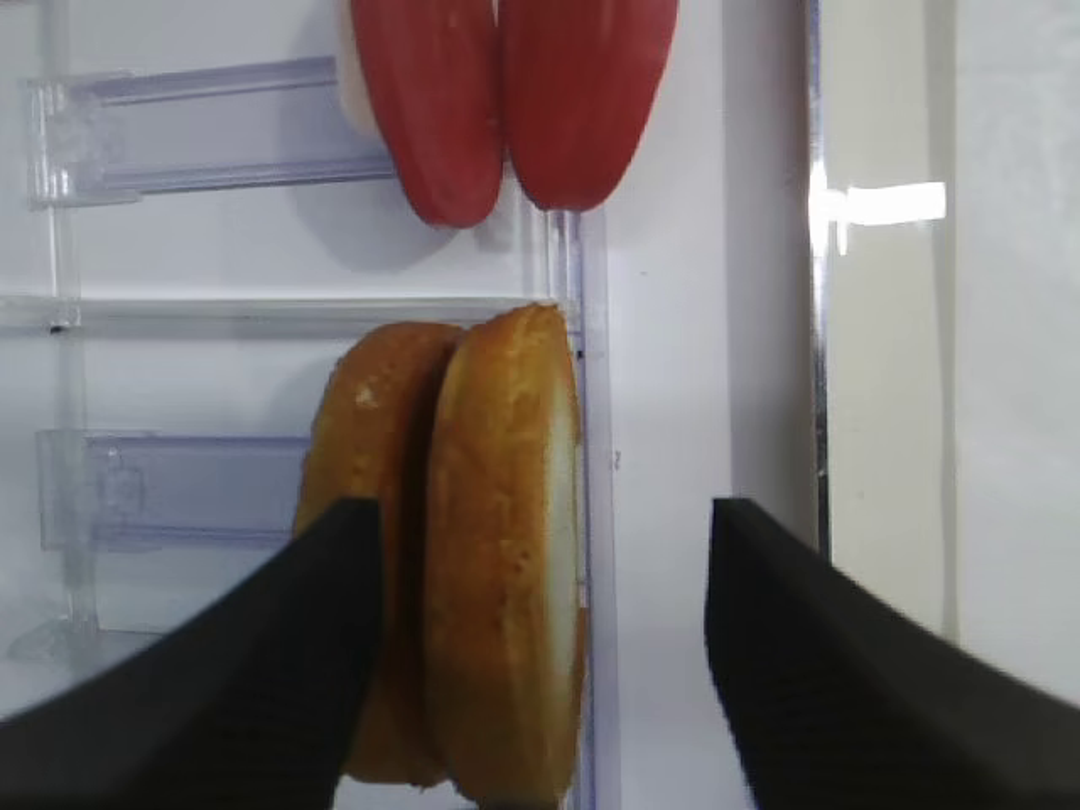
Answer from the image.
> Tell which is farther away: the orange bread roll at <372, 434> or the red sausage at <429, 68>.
The red sausage.
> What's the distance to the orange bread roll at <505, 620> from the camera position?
About 12.4 centimeters.
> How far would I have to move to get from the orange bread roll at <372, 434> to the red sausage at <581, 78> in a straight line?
About 8.3 centimeters.
